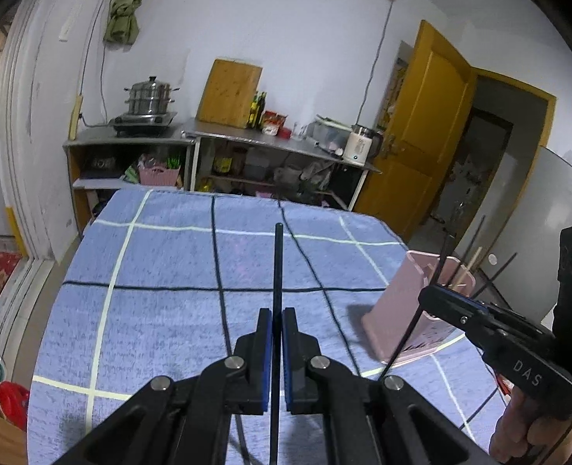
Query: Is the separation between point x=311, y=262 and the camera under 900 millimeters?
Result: Yes
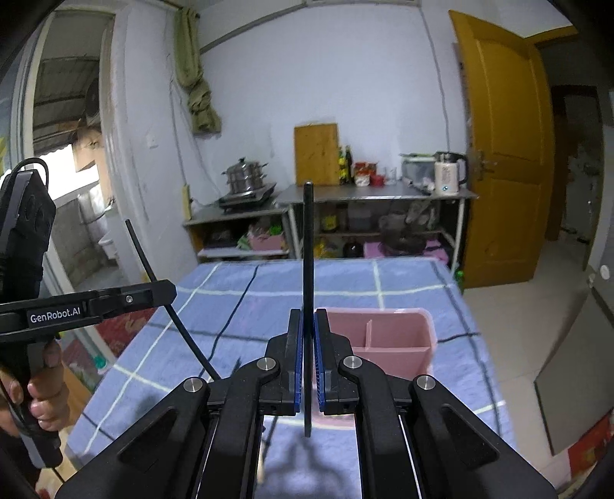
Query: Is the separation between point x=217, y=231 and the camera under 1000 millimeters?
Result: No
